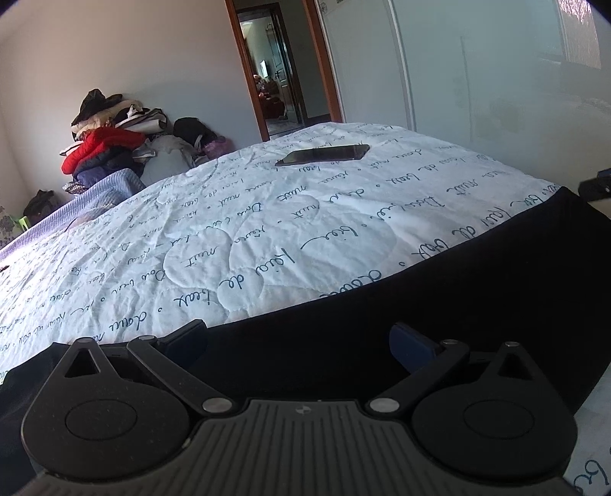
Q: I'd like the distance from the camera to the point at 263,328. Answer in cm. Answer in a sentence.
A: The distance between the lens and the point at 263,328 is 16.6cm.
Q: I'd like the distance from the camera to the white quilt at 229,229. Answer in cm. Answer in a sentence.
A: The distance between the lens and the white quilt at 229,229 is 31.5cm.
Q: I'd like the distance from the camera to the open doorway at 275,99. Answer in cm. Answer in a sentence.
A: The distance between the lens and the open doorway at 275,99 is 368.1cm.
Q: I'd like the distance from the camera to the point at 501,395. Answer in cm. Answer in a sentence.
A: The distance between the lens and the point at 501,395 is 5.4cm.
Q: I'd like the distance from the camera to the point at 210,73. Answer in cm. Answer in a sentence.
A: The distance between the lens and the point at 210,73 is 203.7cm.
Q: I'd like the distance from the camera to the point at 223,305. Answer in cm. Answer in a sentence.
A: The distance between the lens and the point at 223,305 is 21.6cm.
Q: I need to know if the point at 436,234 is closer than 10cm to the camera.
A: nope
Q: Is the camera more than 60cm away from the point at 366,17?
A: yep
